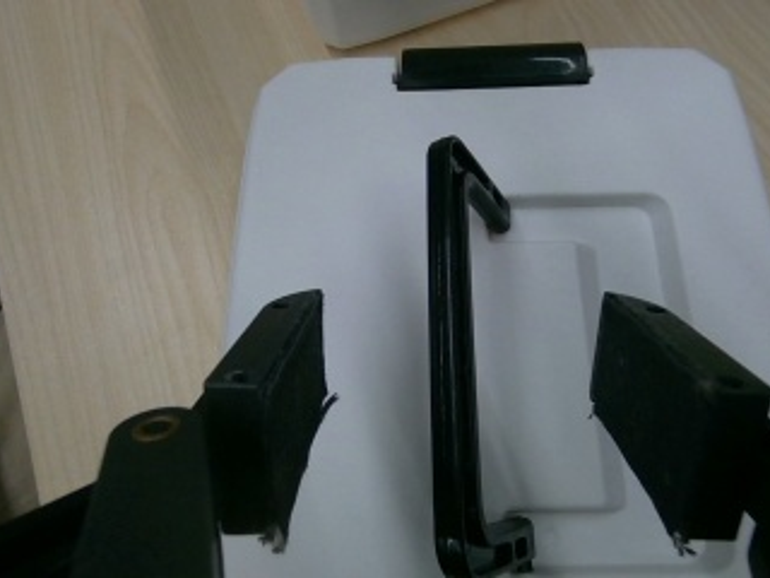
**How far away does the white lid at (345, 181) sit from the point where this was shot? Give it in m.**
Maybe 0.178 m.

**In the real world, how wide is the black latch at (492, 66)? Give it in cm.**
Approximately 1.5 cm.

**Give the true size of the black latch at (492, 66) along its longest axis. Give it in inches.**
Looks like 2.7 in.

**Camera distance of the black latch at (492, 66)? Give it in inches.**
Around 7.4 in.

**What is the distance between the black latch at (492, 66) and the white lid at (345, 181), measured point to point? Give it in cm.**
My estimate is 6.8 cm.

